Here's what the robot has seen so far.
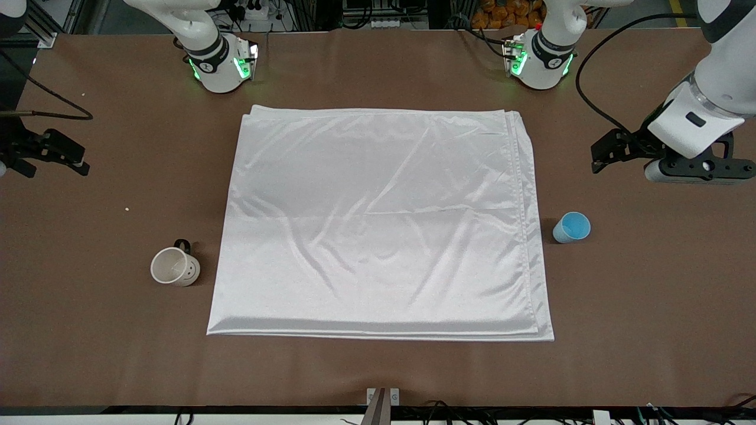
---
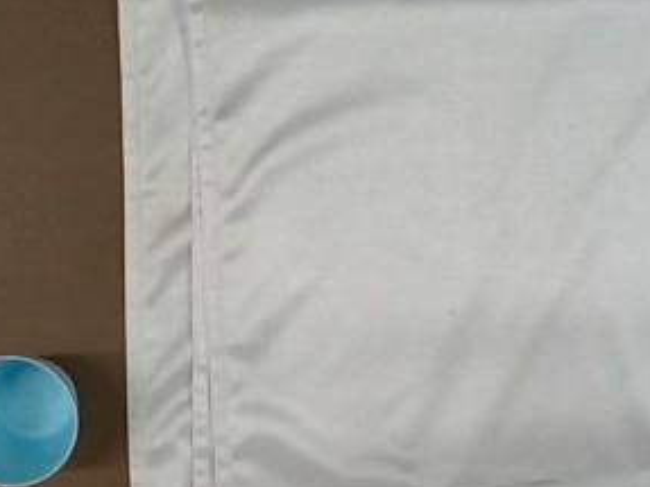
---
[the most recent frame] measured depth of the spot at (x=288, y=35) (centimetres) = 58
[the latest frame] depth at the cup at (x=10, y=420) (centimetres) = 55
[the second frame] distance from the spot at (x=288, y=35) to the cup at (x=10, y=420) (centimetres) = 31
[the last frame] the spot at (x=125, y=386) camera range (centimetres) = 56
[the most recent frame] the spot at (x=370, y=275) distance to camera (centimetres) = 59
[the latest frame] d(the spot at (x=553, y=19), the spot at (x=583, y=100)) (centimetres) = 6
